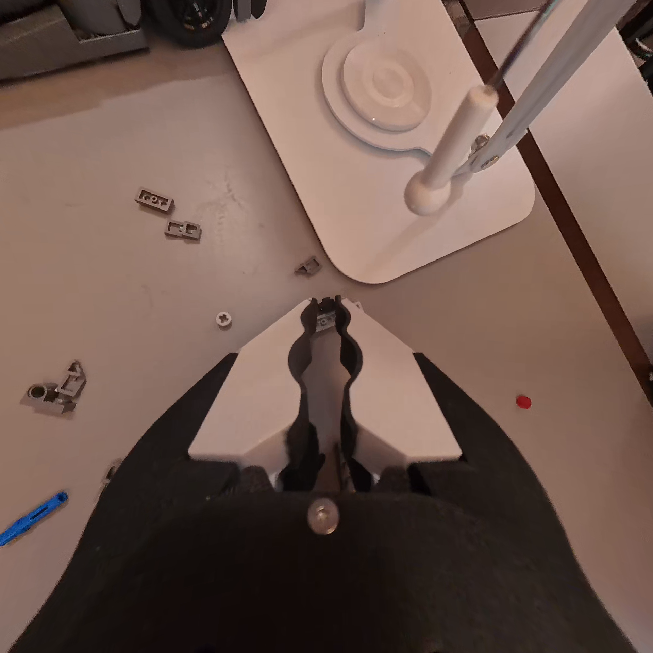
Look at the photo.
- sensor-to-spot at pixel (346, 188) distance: 0.168 m
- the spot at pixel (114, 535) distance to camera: 0.050 m
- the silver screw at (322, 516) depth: 0.052 m
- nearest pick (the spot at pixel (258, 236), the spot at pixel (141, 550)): the spot at pixel (141, 550)
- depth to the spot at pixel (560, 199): 0.209 m
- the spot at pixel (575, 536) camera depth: 0.171 m
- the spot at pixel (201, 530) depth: 0.047 m
